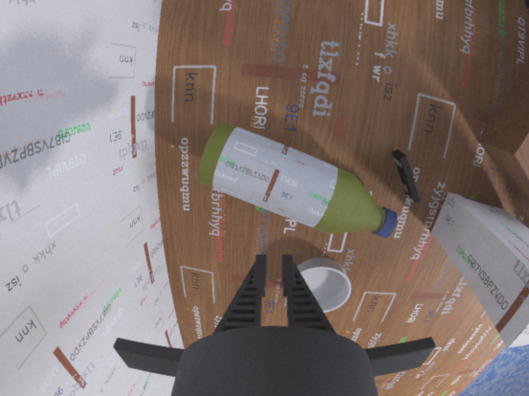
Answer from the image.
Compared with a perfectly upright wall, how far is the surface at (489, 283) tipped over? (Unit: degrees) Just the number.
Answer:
0
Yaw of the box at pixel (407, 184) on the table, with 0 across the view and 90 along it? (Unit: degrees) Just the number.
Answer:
61
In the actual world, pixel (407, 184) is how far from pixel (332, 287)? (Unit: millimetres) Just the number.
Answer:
167
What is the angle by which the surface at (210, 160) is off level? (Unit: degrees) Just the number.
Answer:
7
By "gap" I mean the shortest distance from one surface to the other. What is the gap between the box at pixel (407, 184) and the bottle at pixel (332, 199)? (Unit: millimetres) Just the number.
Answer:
23
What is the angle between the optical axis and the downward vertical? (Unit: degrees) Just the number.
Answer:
24
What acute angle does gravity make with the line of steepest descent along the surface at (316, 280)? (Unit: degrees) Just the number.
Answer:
90
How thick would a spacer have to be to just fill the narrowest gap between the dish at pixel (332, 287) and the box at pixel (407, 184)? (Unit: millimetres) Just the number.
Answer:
114
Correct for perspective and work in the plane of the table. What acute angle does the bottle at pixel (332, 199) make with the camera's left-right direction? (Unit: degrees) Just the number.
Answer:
20
